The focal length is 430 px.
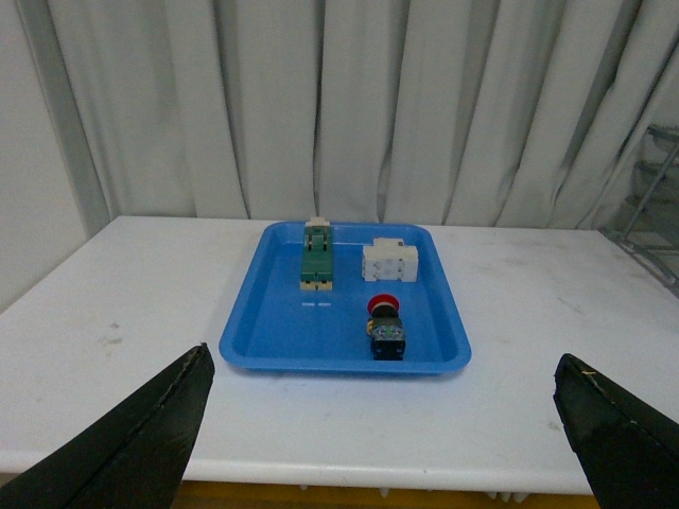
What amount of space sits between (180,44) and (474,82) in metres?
0.43

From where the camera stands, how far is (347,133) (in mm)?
672

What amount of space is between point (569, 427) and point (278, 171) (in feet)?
2.18

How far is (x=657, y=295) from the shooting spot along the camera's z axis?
0.59m

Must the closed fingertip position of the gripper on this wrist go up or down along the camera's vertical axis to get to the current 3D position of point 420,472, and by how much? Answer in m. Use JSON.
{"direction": "down", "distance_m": 0.159}

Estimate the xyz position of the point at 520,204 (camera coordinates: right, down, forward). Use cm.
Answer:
(31.1, -9.7, 72.4)

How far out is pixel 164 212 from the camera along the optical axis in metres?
0.77

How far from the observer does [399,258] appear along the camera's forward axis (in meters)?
0.58

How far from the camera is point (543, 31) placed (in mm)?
590

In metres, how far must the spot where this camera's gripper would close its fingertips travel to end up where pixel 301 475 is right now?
0.30

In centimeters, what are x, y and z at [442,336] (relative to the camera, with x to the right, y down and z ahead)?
(11.8, 8.7, 48.4)

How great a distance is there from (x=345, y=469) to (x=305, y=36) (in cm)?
54.8

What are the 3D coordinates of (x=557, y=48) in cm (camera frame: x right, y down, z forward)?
(30.3, -29.5, 58.2)

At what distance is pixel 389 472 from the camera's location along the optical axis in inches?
14.13

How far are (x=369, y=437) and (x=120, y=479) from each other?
1.154 feet

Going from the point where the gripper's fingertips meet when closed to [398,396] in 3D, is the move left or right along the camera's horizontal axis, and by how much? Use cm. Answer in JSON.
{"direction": "right", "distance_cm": 5.2}

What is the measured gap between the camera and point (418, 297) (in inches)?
22.40

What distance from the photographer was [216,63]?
619mm

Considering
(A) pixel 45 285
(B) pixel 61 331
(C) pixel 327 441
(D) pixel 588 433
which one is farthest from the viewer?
(A) pixel 45 285

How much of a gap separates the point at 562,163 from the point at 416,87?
0.897 feet

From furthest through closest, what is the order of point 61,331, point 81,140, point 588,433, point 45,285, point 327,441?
1. point 81,140
2. point 45,285
3. point 61,331
4. point 327,441
5. point 588,433

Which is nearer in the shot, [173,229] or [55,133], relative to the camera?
[55,133]

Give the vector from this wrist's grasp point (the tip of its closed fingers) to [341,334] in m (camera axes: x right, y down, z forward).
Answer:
(-0.007, 0.066, 0.401)

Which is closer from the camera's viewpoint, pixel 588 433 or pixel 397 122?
pixel 588 433

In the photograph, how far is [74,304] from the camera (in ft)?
1.80

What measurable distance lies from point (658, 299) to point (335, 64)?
0.56 meters

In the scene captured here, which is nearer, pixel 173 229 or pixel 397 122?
pixel 397 122
